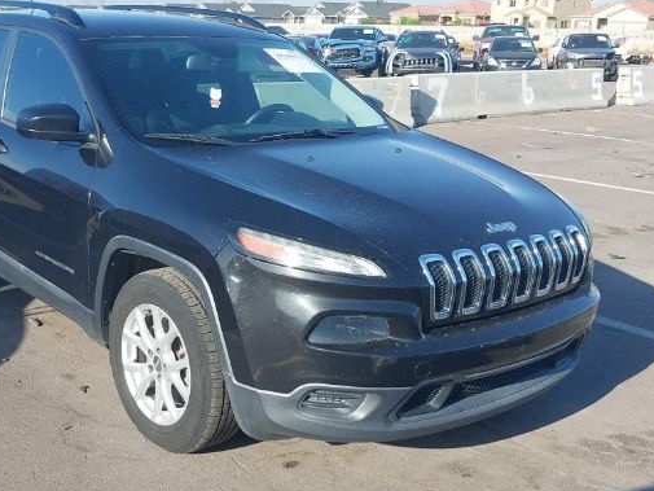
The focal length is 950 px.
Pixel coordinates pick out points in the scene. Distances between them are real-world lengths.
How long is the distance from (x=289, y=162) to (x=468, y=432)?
153 cm

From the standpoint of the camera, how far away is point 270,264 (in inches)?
142

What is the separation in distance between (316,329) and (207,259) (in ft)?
1.76

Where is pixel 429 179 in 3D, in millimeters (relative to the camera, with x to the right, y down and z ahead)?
(459, -297, 4383)

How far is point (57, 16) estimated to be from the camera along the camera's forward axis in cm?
508

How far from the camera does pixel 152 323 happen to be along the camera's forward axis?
4.10 meters

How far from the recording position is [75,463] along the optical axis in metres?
4.03

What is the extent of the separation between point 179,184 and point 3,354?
6.36 feet

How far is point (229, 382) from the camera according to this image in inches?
147

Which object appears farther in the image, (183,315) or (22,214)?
(22,214)

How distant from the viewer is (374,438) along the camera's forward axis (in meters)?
3.68

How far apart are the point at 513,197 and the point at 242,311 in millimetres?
1454

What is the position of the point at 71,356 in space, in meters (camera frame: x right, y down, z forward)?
(-1.44, 0.63, 5.27)

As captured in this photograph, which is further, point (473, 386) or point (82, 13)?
point (82, 13)

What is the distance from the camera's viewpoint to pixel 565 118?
20.2m

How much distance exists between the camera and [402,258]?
3.66m

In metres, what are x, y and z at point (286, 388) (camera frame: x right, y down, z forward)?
(-0.15, 0.54, 3.61)

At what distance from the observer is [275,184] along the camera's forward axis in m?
3.98

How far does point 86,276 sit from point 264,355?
1.26 metres

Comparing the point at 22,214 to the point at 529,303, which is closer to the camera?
the point at 529,303

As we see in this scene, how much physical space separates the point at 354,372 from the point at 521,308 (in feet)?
2.87
